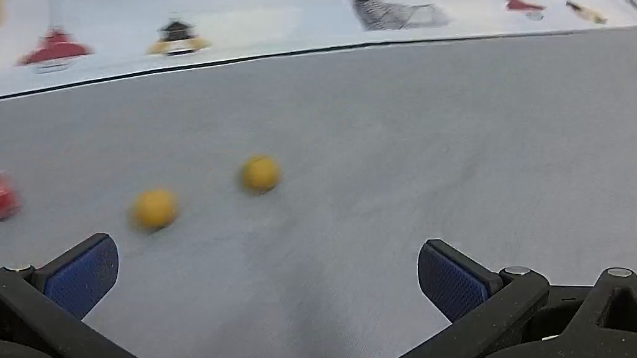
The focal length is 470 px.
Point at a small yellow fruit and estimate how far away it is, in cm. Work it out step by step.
Location: (260, 174)
Edge pixels: (241, 174), (280, 174)
Apparent size = 280 - 241 = 39 px
Physical size ~ 2.6 cm
Depth = focal length * physical size / apparent size = 470 * 2.6 / 39 = 31.3 cm
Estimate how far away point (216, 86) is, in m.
0.410
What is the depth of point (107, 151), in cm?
34.0
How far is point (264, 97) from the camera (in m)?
0.398
